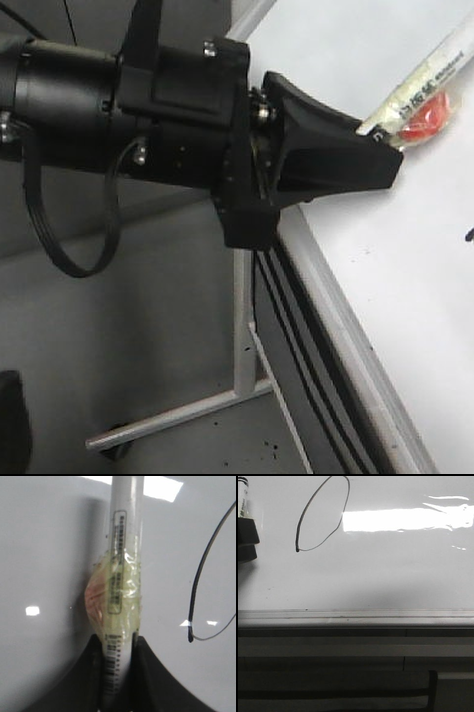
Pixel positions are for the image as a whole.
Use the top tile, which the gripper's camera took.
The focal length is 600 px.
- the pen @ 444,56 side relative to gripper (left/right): Right.
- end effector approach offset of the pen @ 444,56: 21 centimetres.
